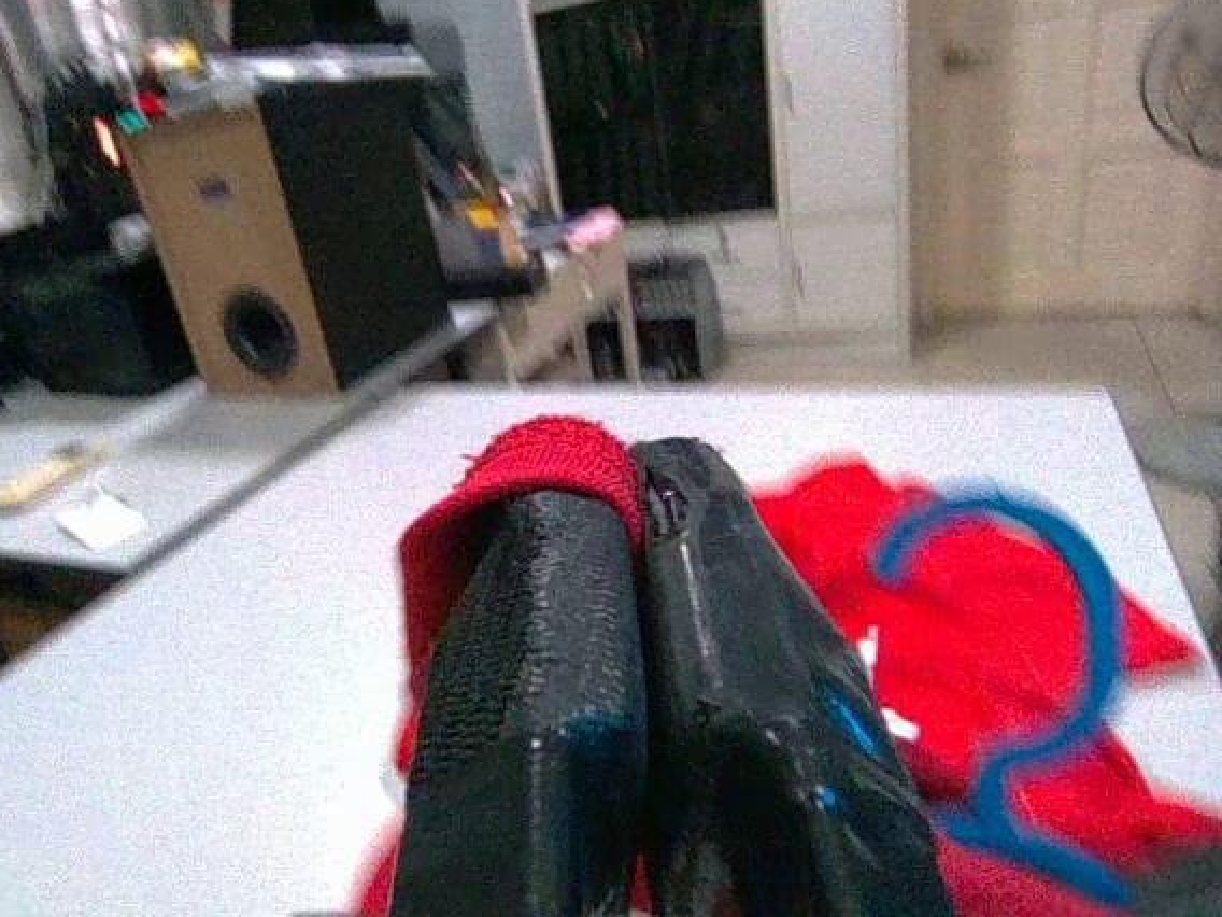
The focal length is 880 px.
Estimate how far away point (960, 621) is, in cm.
45.1
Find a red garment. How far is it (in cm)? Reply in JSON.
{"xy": [979, 631], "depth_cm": 44.7}
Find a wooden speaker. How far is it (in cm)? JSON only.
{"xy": [282, 205], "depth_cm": 93.3}
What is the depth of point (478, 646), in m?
0.065
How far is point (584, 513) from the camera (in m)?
0.073
